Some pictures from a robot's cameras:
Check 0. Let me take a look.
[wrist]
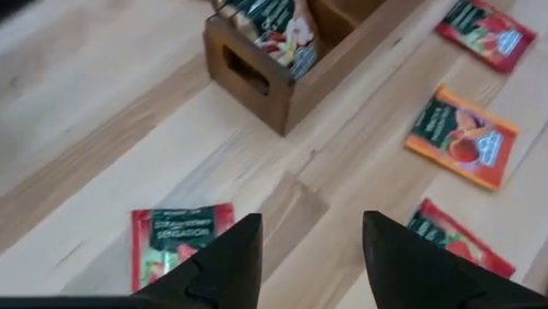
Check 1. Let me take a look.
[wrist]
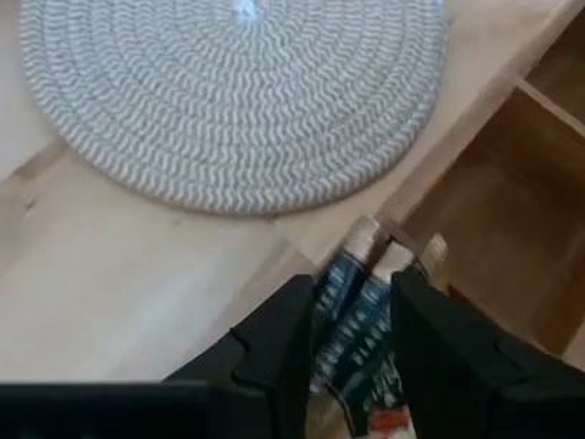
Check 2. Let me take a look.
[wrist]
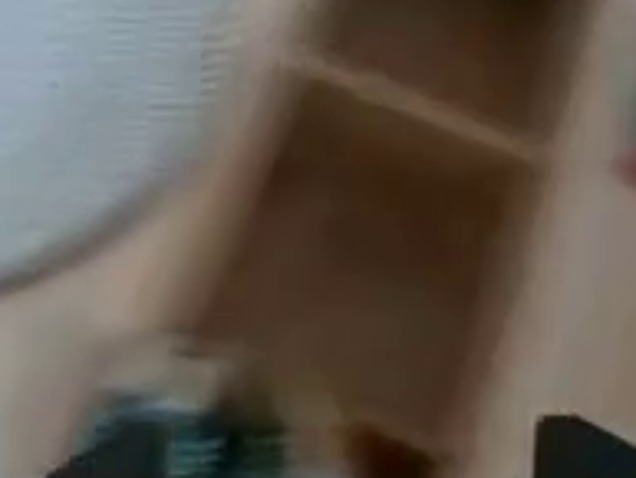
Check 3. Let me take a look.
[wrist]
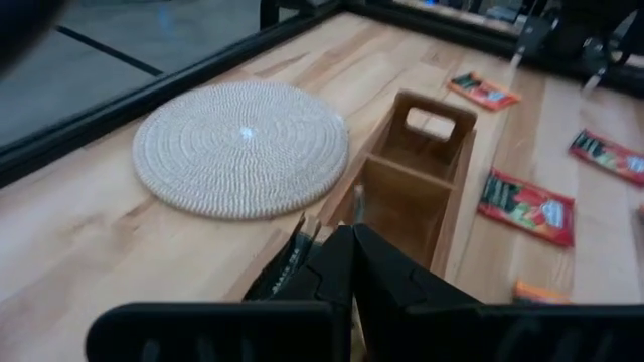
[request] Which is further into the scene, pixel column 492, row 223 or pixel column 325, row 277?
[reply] Pixel column 492, row 223
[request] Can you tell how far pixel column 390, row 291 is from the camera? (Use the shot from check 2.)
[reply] Approx. 282 millimetres
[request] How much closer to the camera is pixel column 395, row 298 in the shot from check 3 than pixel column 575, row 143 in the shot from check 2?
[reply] 259 millimetres
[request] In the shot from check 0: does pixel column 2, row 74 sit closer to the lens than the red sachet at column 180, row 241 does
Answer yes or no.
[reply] No
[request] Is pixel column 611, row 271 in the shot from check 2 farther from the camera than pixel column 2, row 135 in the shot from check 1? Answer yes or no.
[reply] Yes
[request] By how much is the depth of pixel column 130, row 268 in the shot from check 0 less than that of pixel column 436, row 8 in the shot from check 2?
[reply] 101 millimetres
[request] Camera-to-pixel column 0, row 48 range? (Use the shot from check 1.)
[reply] Approx. 211 millimetres
